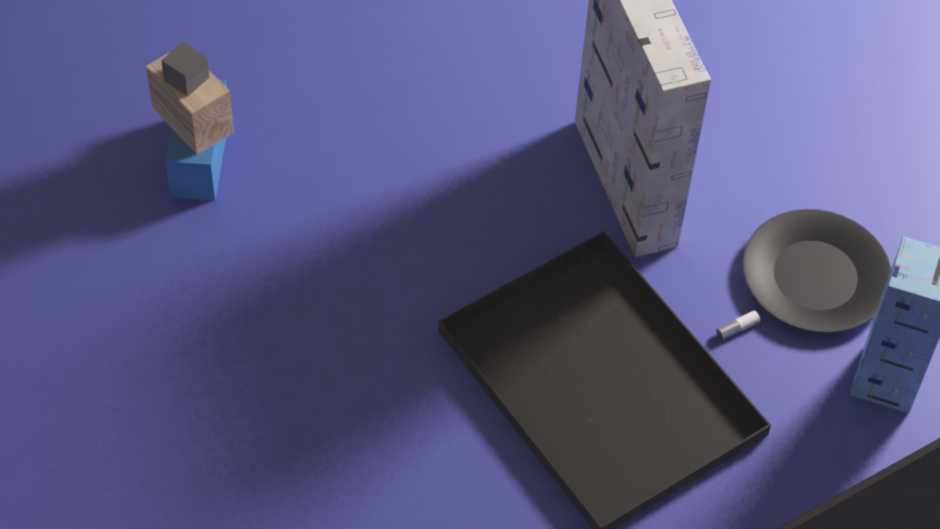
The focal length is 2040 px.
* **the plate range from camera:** 2.3 metres.
